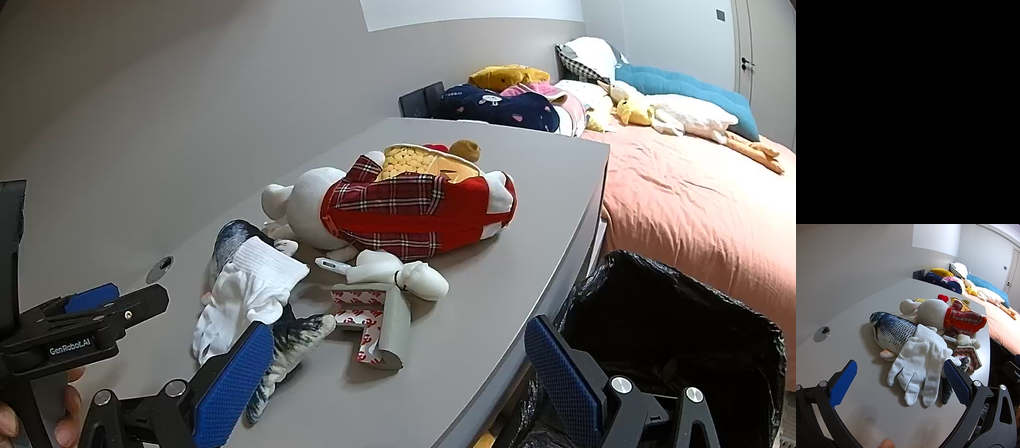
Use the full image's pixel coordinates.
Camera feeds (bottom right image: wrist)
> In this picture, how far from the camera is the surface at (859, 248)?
~24.0 cm.
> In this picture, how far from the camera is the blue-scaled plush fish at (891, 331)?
~21.8 cm.
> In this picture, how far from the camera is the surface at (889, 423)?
~13.5 cm.
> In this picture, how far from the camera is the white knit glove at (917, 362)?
~19.3 cm.
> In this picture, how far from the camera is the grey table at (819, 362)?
~19.0 cm.
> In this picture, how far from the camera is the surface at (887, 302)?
~38.4 cm.
